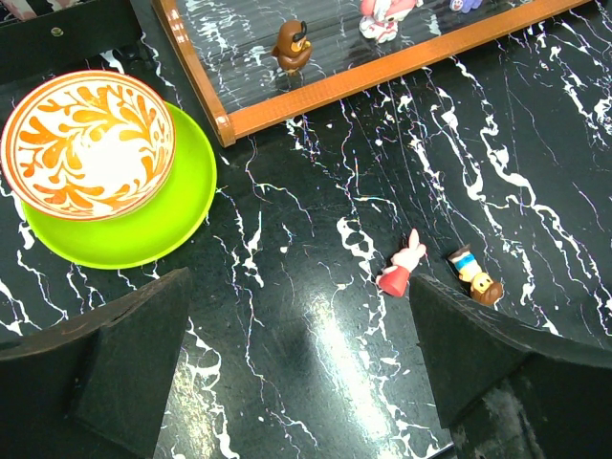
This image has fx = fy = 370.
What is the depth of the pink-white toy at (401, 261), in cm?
29.3
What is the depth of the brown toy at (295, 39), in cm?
29.3
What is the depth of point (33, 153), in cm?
26.7
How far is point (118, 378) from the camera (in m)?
0.09
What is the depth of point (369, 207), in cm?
33.3
